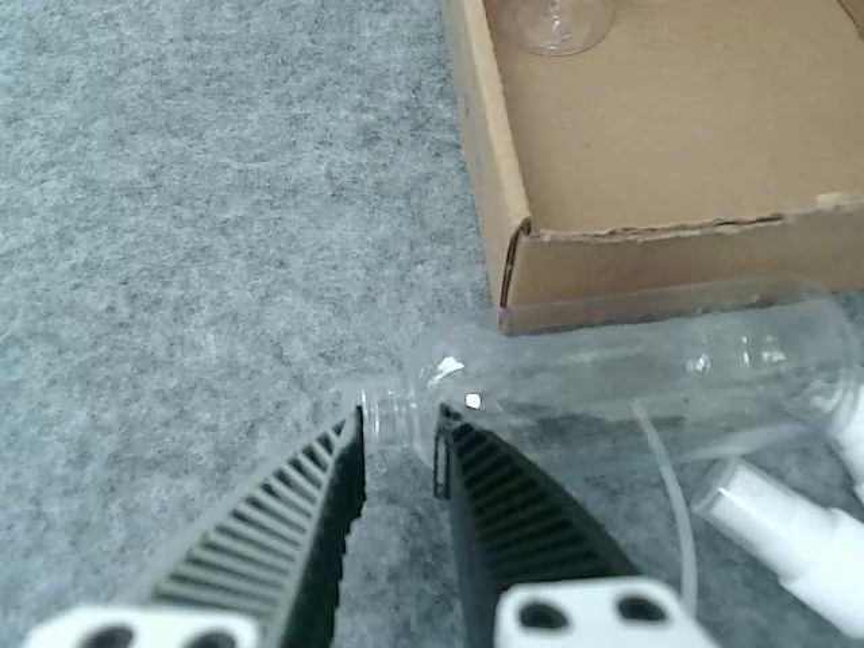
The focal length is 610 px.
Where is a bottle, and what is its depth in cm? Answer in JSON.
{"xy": [807, 543], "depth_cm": 13.7}
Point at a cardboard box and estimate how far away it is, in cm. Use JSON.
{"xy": [685, 151], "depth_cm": 20.7}
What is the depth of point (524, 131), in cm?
21.3
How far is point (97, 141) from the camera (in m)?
0.21
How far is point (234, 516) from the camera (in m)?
0.10
